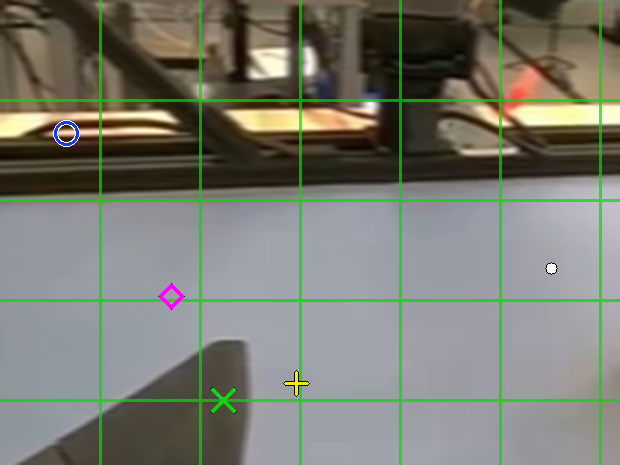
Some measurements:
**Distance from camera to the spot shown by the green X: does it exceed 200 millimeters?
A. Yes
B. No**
B.

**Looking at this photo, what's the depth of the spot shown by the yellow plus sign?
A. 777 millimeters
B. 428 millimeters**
B.

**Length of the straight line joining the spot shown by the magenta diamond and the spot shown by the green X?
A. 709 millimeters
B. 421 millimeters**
B.

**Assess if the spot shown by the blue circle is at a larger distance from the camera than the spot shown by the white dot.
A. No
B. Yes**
B.

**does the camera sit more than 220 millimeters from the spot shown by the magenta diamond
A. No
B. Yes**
B.

